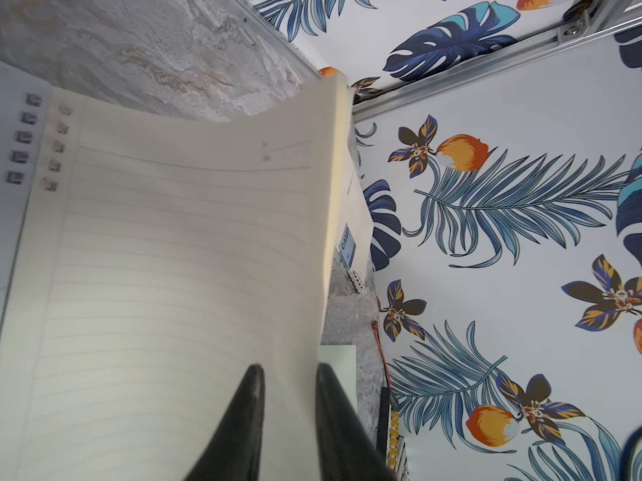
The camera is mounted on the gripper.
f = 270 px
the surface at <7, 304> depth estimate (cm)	11
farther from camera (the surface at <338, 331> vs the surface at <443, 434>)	surface at <443, 434>
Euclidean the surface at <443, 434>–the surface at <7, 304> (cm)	76
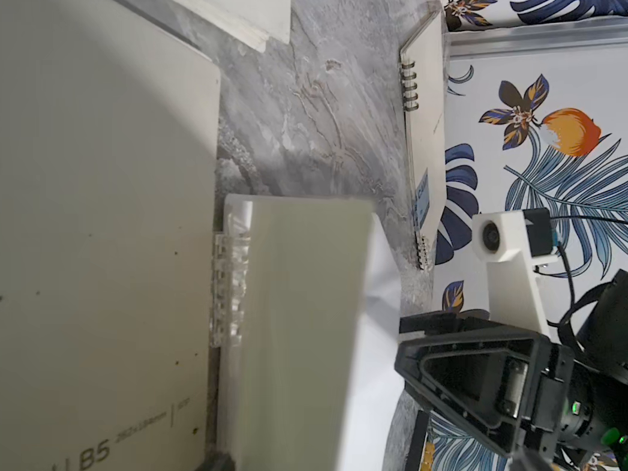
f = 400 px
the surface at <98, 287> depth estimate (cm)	13
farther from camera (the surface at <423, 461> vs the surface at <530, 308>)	surface at <423, 461>
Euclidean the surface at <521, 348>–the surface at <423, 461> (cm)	37
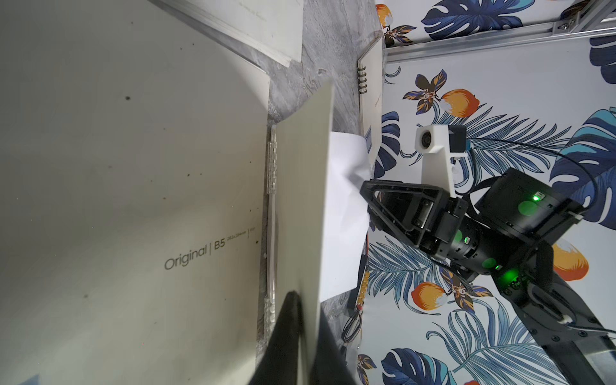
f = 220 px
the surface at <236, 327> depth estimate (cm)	18
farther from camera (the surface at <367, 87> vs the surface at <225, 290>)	surface at <367, 87>
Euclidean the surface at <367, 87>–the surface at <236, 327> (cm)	43
